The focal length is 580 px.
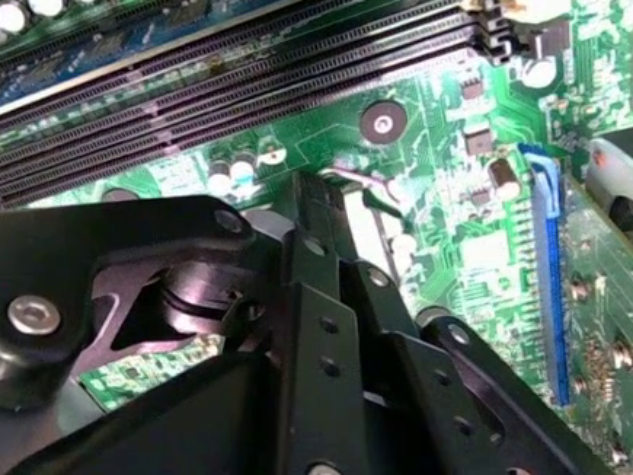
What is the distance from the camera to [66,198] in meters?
0.156

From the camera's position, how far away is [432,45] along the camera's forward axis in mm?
133

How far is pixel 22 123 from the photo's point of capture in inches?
5.36

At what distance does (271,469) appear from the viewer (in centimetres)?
6.4

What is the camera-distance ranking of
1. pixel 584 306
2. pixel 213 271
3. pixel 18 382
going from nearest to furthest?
pixel 18 382 < pixel 213 271 < pixel 584 306

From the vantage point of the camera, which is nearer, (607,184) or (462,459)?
(462,459)

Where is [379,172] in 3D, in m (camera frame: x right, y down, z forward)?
(0.017, -0.018, 0.160)

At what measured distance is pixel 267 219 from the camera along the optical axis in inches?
5.33

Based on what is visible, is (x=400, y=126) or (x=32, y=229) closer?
(x=32, y=229)

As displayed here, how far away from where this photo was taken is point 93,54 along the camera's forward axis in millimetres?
110

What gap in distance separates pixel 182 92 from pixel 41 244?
0.218ft

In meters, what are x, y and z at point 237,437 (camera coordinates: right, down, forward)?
(-0.010, 0.025, 0.072)

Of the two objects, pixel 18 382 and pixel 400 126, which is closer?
pixel 18 382

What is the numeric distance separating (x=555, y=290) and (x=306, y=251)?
94 millimetres

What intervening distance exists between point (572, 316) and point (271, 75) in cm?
11.0

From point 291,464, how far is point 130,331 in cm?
5.1

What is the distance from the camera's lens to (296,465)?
6.3 cm

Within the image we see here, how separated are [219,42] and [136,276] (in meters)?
0.062

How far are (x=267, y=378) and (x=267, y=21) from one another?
0.080 metres

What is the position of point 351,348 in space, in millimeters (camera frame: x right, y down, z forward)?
(5, 17, 90)

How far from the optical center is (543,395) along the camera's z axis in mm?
223

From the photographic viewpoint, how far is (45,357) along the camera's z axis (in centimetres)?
6.5

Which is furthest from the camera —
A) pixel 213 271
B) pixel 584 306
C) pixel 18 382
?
pixel 584 306
